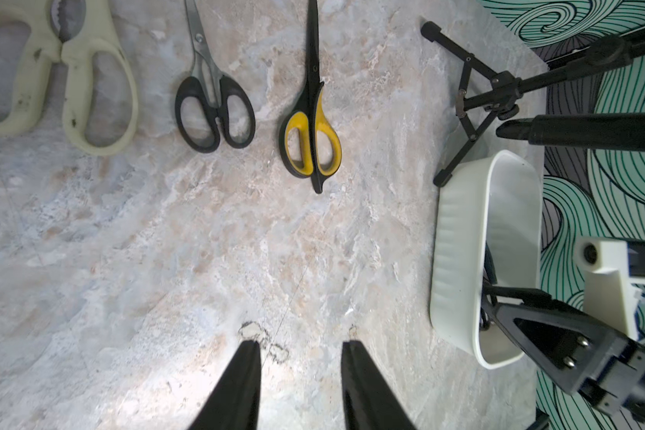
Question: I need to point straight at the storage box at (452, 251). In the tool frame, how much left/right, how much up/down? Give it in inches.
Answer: right: 7.4 and down: 4.0

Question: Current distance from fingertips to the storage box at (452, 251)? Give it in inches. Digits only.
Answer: 11.5

